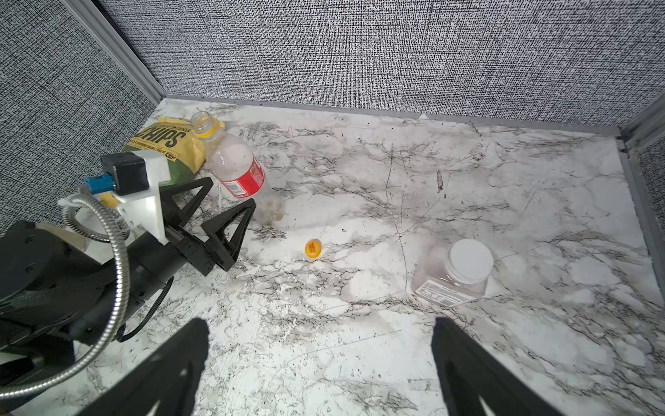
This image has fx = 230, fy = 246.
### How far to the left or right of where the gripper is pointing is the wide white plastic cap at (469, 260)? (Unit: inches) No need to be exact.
6 in to the right

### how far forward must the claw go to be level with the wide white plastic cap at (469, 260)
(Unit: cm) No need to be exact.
approximately 12 cm

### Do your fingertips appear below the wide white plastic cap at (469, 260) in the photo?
yes

